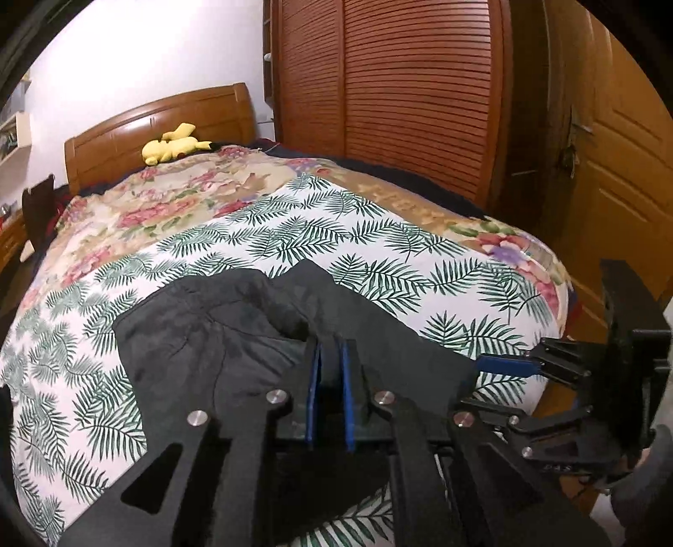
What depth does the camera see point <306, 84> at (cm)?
110cm
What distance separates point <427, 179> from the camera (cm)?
69cm
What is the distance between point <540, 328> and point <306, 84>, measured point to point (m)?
1.47m
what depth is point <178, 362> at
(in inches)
9in
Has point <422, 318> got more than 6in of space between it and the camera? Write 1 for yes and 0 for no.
1
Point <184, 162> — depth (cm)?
125cm
